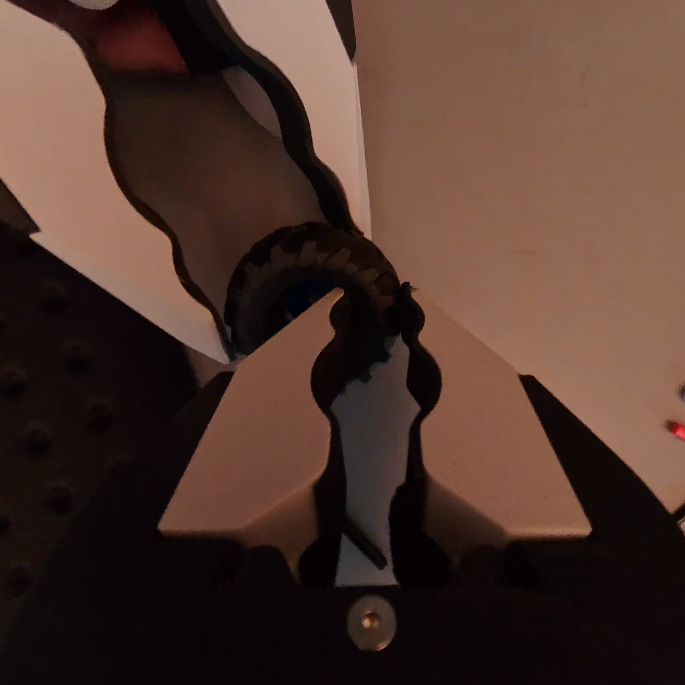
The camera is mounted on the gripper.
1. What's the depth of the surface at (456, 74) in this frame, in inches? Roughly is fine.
Approximately 6 in.
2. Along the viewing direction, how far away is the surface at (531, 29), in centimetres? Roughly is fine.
It's roughly 15 cm from the lens.
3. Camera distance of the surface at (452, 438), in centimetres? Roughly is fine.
Depth: 8 cm.
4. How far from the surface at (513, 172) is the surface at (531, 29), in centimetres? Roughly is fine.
approx 6 cm
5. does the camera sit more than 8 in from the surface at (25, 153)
No.
